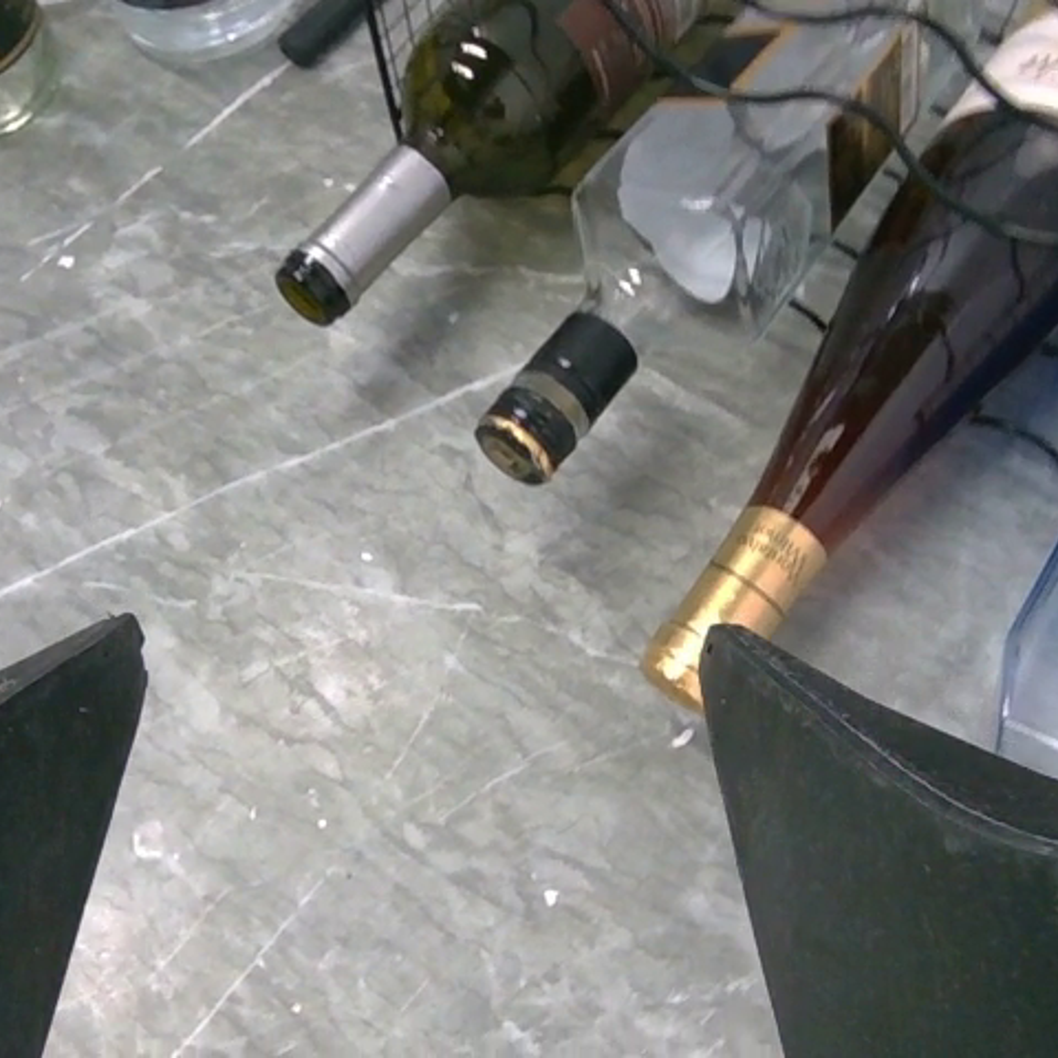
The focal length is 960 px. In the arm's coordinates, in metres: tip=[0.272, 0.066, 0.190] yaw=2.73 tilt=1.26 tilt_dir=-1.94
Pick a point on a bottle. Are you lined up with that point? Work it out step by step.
Bottle: at (523, 67)
Where the gripper would land, going straight down: (499, 789)
Error right in the picture ≈ 0.016 m
Error up in the picture ≈ 0.247 m
Picture right, in the arm's axes = (cos(yaw), sin(yaw)) = (cos(2.73), sin(2.73)) = (-0.916, 0.400)
Picture up, in the arm's axes = (-sin(yaw), cos(yaw)) = (-0.400, -0.916)
Move = error right * picture right + error up * picture up = 0.016 * (-0.916, 0.400) + 0.247 * (-0.400, -0.916) = (-0.113, -0.220) m
New position = tip + move = (0.272, 0.066) + (-0.113, -0.220) = (0.159, -0.154) m
Length of the move = sqrt((-0.113)^2 + (-0.220)^2) = 0.247 m
Lined up (within 0.02 m)? 0.247 >= 0.02, so no
